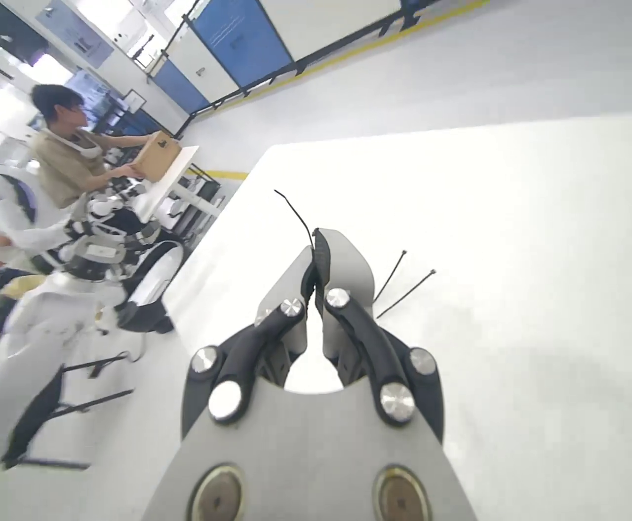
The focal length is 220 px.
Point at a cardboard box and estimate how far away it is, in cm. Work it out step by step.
Position in the image: (159, 152)
Endpoints: (143, 173), (171, 138)
Apparent span = √((171 - 143)² + (173 - 138)²) = 45 px
Physical span ≈ 30.3 cm
Depth = focal length · physical span / apparent span = 220 · 30.3 / 45 = 148.1 cm
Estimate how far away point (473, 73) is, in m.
1.206
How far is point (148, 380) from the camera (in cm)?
154.4
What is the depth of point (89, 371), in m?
1.957
